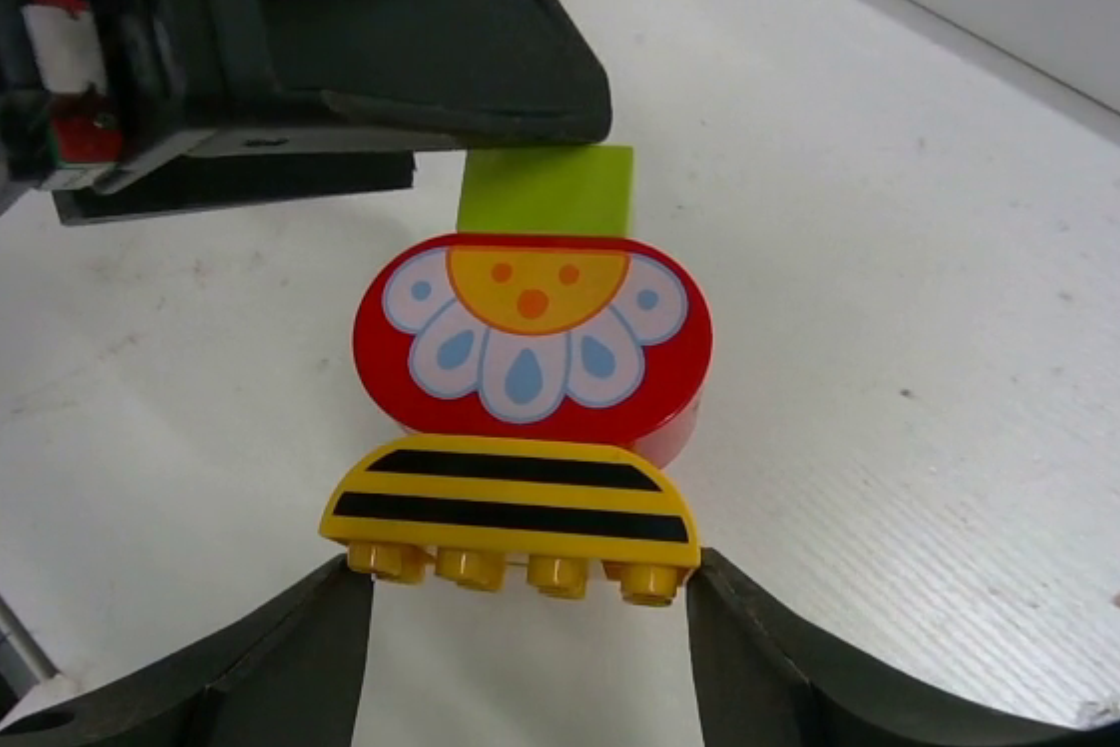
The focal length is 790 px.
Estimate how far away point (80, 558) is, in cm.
23.2
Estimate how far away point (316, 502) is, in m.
0.224
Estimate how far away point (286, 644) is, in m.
0.102
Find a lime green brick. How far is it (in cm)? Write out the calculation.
Pixel: (520, 190)
Endpoints: (464, 187), (630, 191)
Apparent span = √((630 − 464)² + (191 − 187)²) = 166 px
True span ≈ 3.0 cm
Depth = focal length × true span ÷ apparent span = 790 × 3.0 ÷ 166 = 14.3 cm
